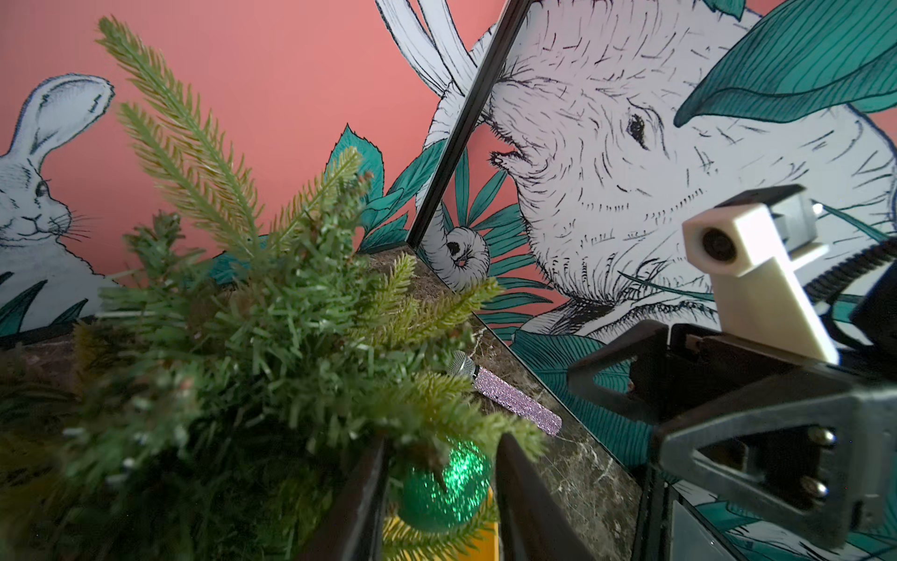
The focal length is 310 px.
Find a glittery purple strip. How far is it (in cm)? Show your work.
Pixel: (490, 384)
Edges: (476, 376), (559, 430)
Span in pixels = √((559 − 476)² + (430 − 376)²) = 99 px
Real span ≈ 18.4 cm
Distance from the camera = focal length × real span / span in pixels = 310 × 18.4 / 99 = 57.6 cm
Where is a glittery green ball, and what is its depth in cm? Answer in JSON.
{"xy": [434, 511], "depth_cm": 14.5}
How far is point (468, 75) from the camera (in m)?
0.66
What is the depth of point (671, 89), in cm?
50.1
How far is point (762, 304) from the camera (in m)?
0.16
